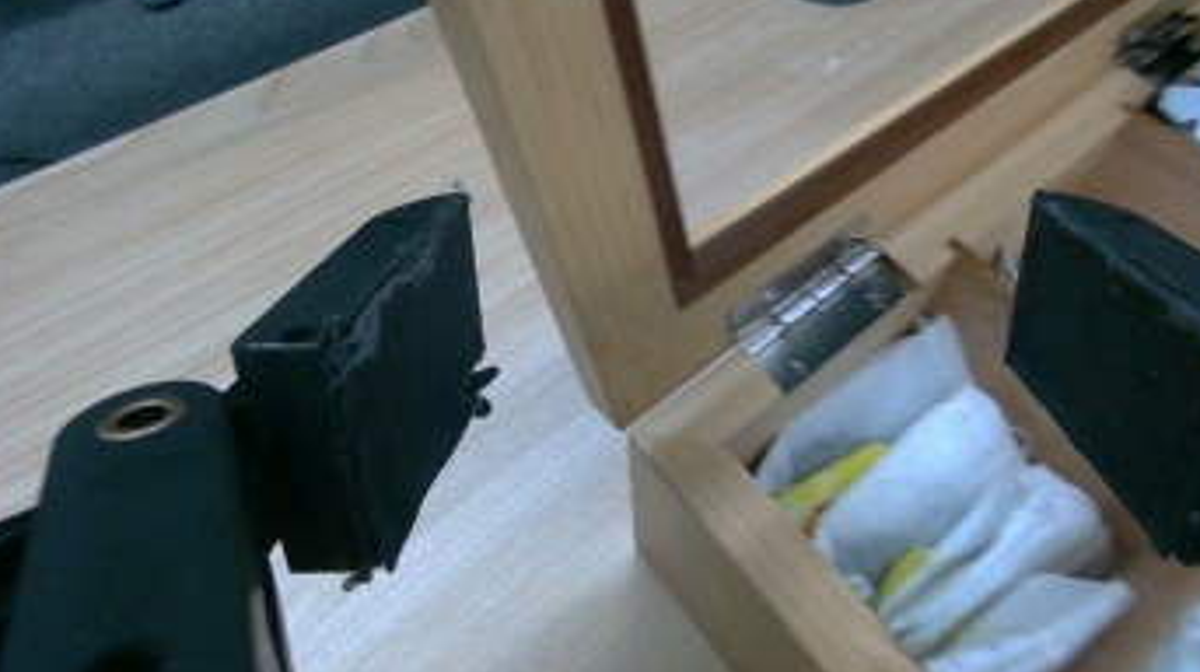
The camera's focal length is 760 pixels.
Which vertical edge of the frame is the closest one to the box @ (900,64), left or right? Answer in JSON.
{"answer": "right"}
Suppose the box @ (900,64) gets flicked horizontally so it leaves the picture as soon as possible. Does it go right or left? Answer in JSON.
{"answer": "right"}
